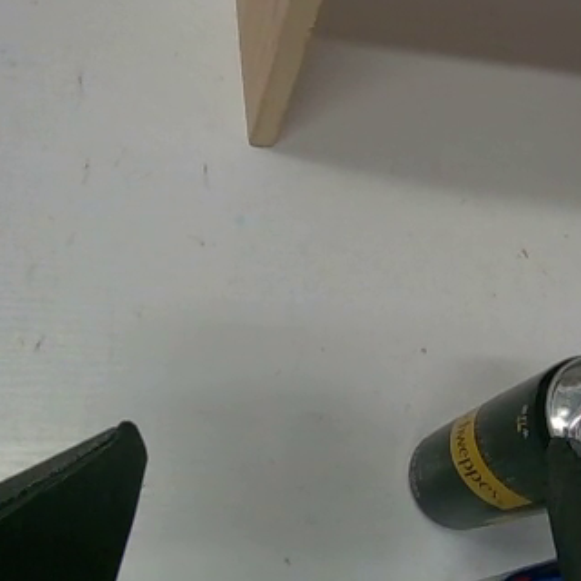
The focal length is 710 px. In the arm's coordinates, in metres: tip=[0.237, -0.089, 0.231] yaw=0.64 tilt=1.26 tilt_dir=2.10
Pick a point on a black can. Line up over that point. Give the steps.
Black can: pixel (478, 469)
Where the gripper would land: (209, 551)
Gap right in the image ≈ 0.102 m
Gap up in the image ≈ 0.031 m
Image right, in the arm's axes = (cos(yaw), sin(yaw)) = (cos(0.64), sin(0.64)) = (0.802, 0.597)
Image up, in the arm's axes = (-sin(yaw), cos(yaw)) = (-0.597, 0.802)
Move = gap right * image right + gap up * image up = 0.102 * (0.802, 0.597) + 0.031 * (-0.597, 0.802) = (0.063, 0.086) m
Target = tip + move = (0.237, -0.089) + (0.063, 0.086) = (0.300, -0.003) m
Distance to move = sqrt(0.063^2 + 0.086^2) = 0.107 m
Lined up before the move (within 0.02 m)? 0.107 >= 0.02, so no
